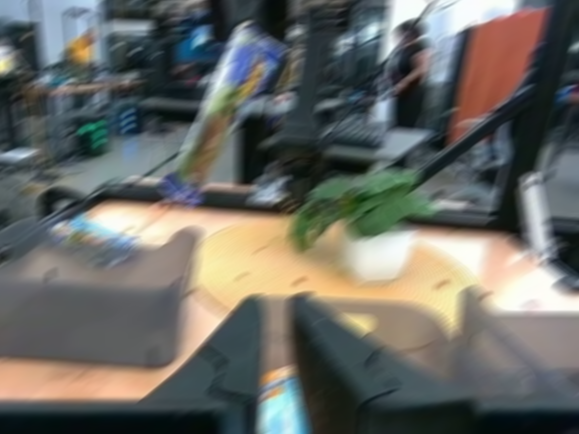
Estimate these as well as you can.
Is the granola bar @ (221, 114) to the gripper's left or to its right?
left
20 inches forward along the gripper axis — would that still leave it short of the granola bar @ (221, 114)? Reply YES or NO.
NO
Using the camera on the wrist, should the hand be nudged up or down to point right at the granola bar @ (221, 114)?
up
